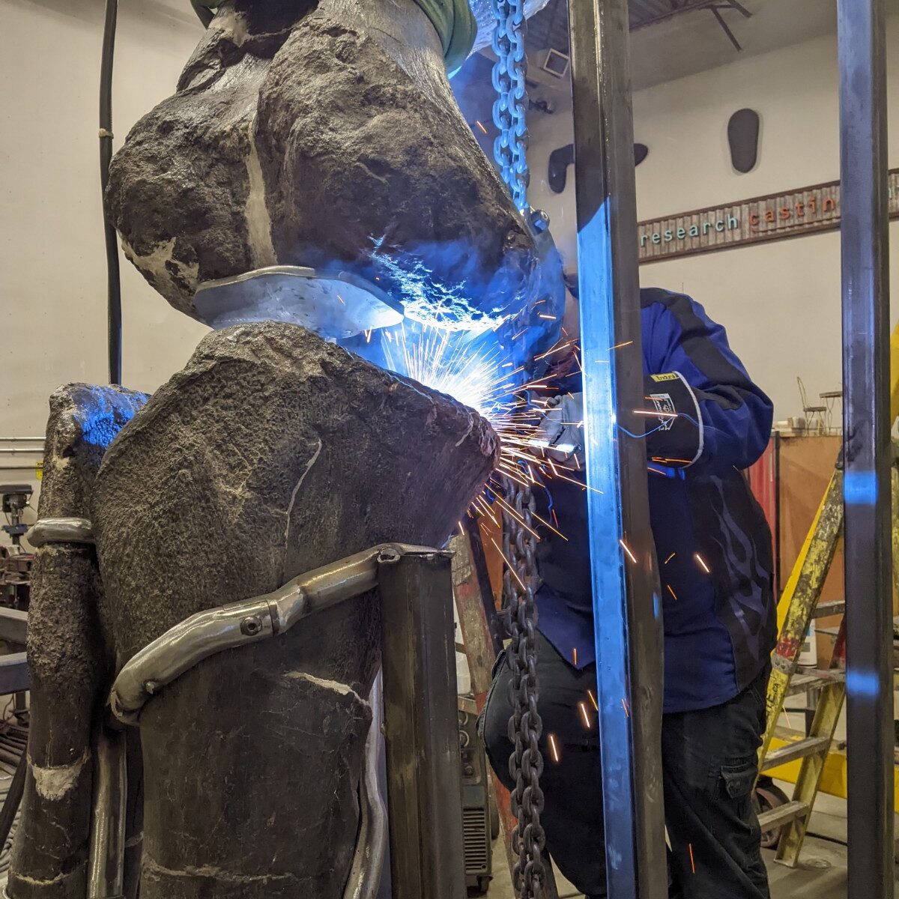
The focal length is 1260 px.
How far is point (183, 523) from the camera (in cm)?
145.2
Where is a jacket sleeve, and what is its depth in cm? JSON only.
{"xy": [701, 391], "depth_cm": 233.1}
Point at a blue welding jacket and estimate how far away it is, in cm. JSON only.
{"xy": [682, 526], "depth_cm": 237.8}
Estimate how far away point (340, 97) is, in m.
1.517
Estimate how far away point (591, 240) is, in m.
1.635
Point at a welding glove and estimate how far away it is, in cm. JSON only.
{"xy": [673, 421], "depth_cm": 220.4}
